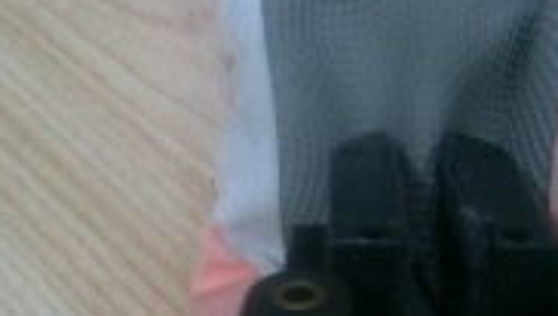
dist the point at 35,7 to the point at 298,50, in cm?
6.7 cm
Between the point at 298,50 and the point at 203,194, what's closest to the camera?
the point at 298,50
Would the point at 197,268 be more than 8 cm from the camera in this shot? Answer yes or no.
yes
